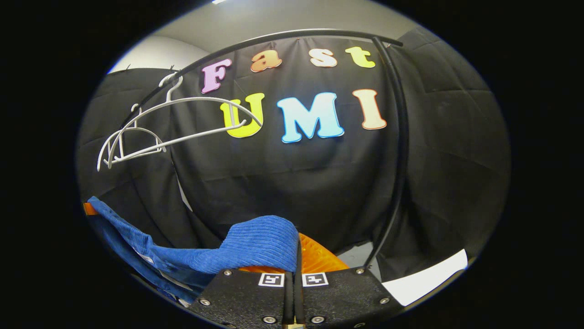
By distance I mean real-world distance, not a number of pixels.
how far apart the spot at [185, 229] and the spot at [358, 201]
Answer:
1312 millimetres
Does the spot at [212, 79] lie beyond 400 millimetres of the camera? (yes/no)
Answer:
yes
Depth reading at the spot at [320, 180]?
Answer:
872 millimetres
Tell me the distance from the camera to the spot at [284, 159].
Answer:
878 millimetres
